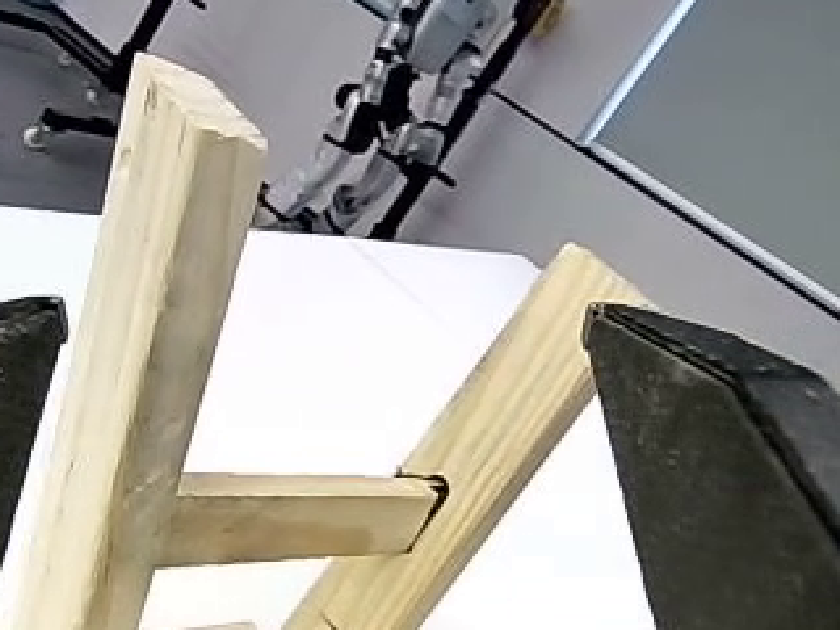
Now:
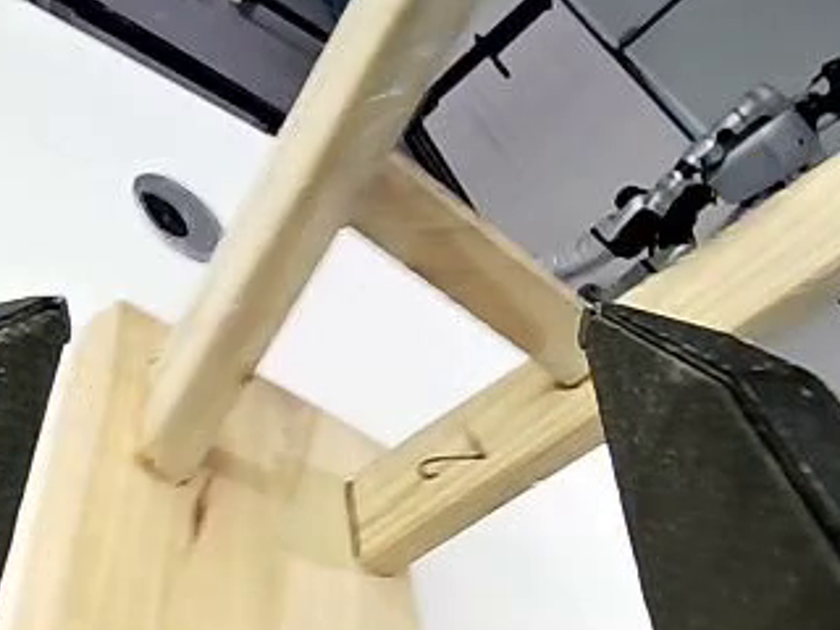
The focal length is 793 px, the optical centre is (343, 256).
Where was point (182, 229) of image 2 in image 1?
out of view
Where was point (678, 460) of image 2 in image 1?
on the gripper
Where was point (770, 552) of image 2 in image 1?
on the gripper
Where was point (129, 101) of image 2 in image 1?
out of view
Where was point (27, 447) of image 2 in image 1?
on the gripper
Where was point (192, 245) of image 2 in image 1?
out of view
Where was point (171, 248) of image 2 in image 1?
out of view
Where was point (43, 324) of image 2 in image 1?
on the gripper
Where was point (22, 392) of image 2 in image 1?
on the gripper
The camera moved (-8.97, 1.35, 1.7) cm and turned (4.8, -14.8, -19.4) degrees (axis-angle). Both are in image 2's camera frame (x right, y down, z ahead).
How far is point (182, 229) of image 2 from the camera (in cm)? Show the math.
Same point in image 1: out of view, so can't triangulate
Depth by eye ≈ 39.8 cm
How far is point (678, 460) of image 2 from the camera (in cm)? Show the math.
Same point in image 1: it moves with the camera, so can't triangulate
Depth by eye ≈ 7.9 cm
